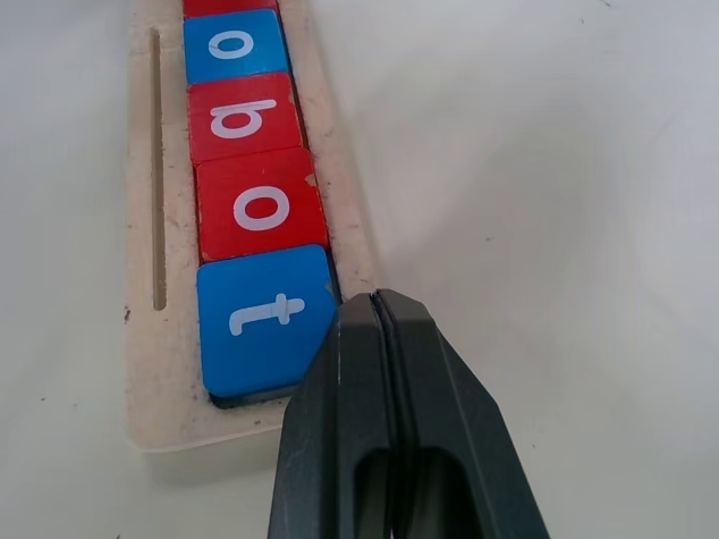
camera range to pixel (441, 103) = 6 inches
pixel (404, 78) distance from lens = 6 inches
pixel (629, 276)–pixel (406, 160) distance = 3 inches
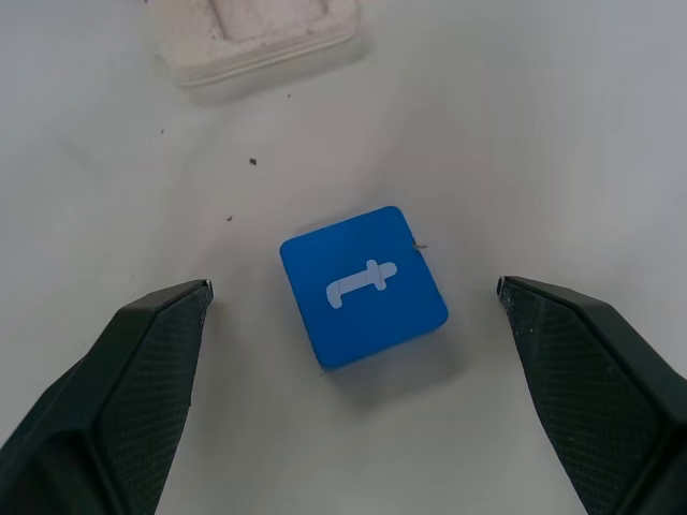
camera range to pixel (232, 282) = 5 inches
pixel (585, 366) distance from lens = 3 inches
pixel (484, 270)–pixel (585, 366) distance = 2 inches
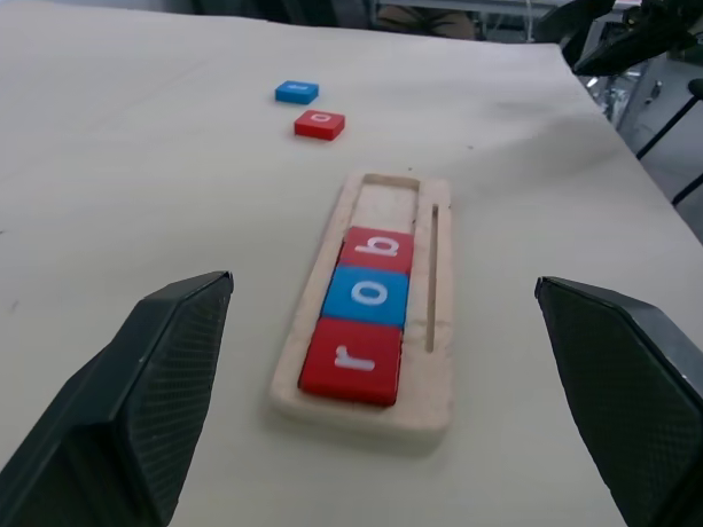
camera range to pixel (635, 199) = 11 inches
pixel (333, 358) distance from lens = 6 inches
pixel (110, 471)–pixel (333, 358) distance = 4 inches
